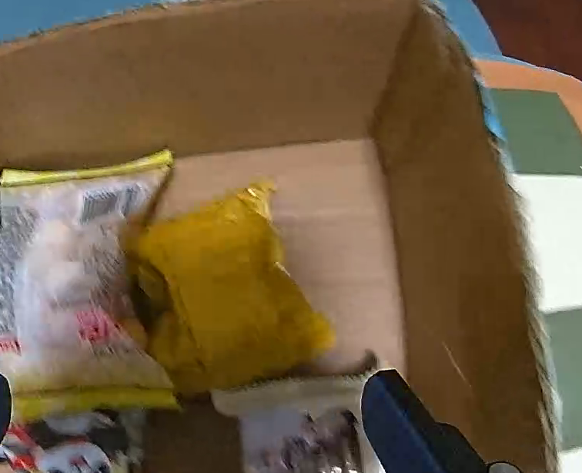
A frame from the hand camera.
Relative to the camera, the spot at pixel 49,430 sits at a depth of 16.9cm.
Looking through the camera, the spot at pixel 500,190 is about 13.2cm away.
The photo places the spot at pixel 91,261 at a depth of 16.5cm.
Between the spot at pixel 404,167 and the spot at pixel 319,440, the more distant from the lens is the spot at pixel 404,167.
